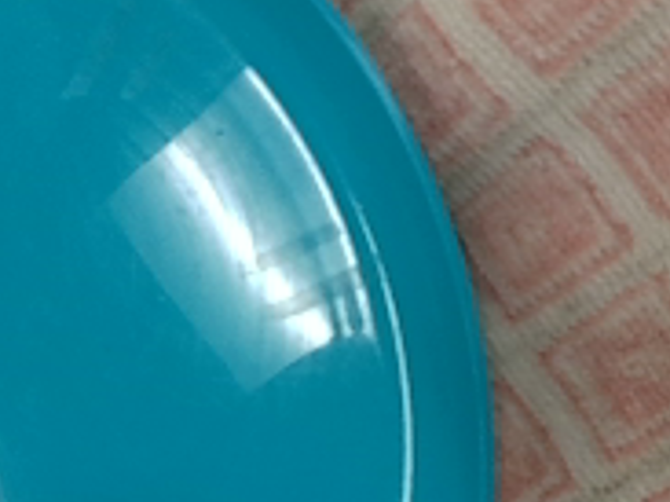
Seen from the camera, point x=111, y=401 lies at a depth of 15.5 cm.
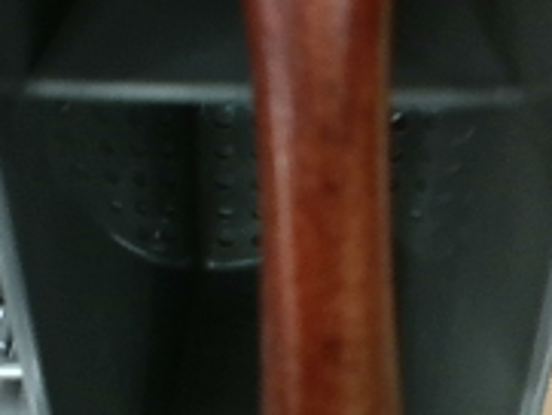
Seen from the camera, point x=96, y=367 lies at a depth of 13.0 cm.
